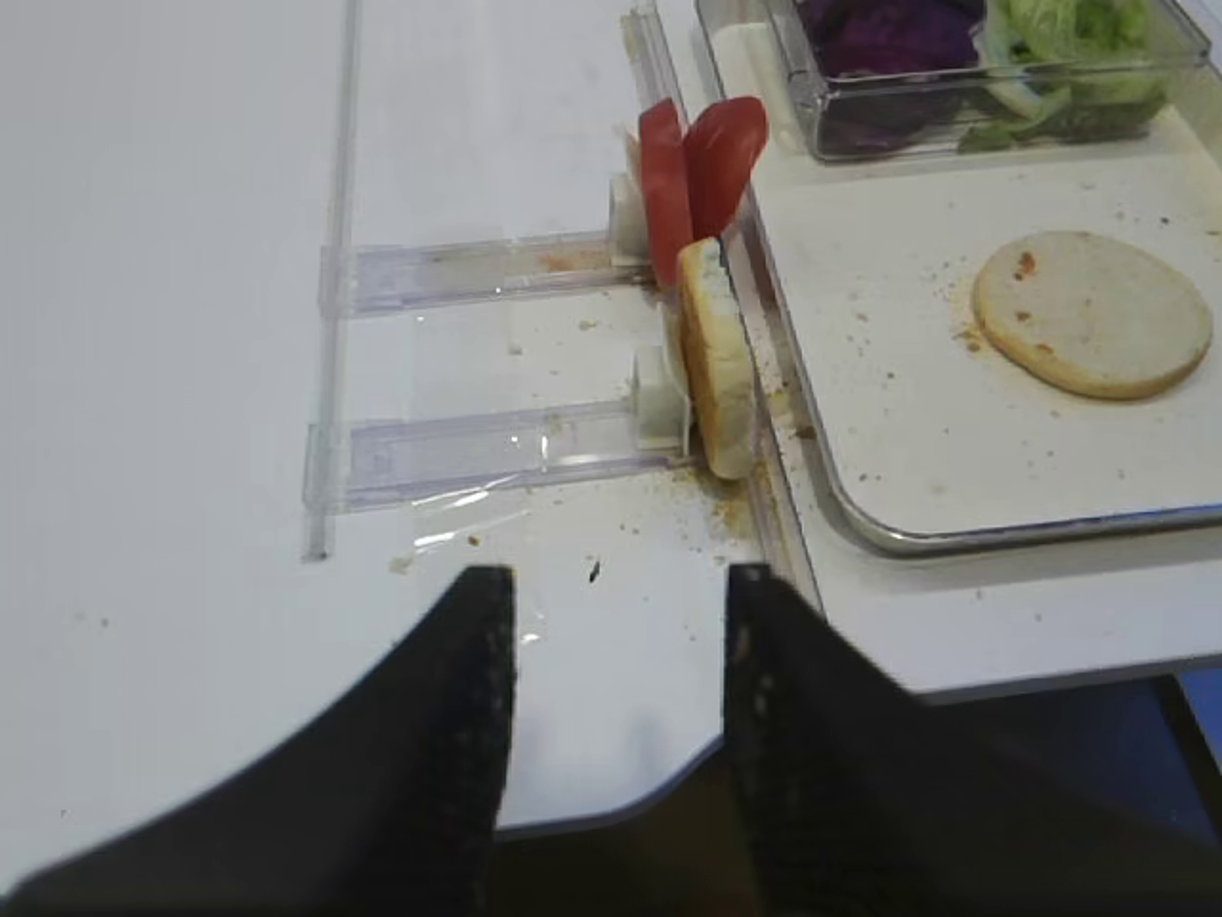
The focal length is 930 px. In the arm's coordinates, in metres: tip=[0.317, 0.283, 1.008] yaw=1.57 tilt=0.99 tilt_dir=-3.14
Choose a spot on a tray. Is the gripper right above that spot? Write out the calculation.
Tray: pixel (951, 453)
Spot straight below the gripper: (615, 897)
Offset right in the picture ≈ 0.135 m
Offset up in the picture ≈ 0.155 m
Picture right, in the arm's axes = (cos(yaw), sin(yaw)) = (cos(1.57), sin(1.57)) = (0.001, 1.000)
Picture up, in the arm's axes = (-sin(yaw), cos(yaw)) = (-1.000, 0.001)
Move = offset right × picture right + offset up × picture up = 0.135 × (0.001, 1.000) + 0.155 × (-1.000, 0.001) = (-0.155, 0.135) m
New position = tip + move = (0.317, 0.283) + (-0.155, 0.135) = (0.162, 0.418) m
Distance to move = √((-0.155)² + 0.135²) = 0.206 m
Lined up (within 0.02 m)? 0.206 ≥ 0.02, so no
